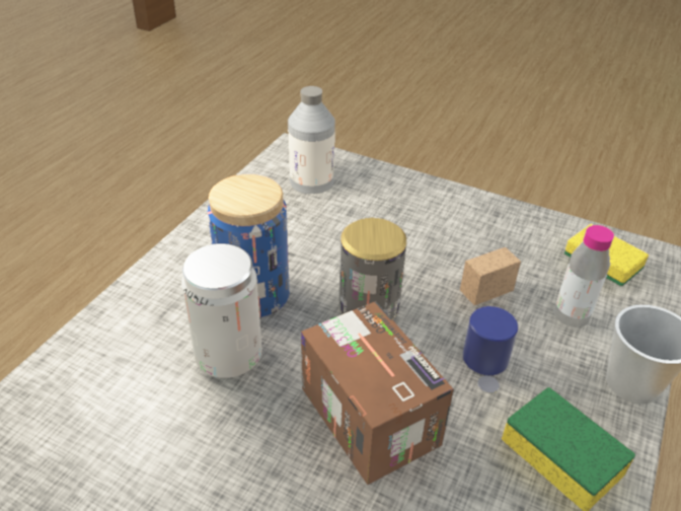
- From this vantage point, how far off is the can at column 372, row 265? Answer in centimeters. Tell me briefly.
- It's roughly 73.4 centimeters from the lens.
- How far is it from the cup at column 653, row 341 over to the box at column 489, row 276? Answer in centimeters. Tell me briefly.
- Roughly 18.9 centimeters in a straight line.
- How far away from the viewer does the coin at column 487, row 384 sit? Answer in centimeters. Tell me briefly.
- 73.5 centimeters from the camera.
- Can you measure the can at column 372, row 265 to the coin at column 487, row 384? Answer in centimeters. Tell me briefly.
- I'd say 18.0 centimeters.
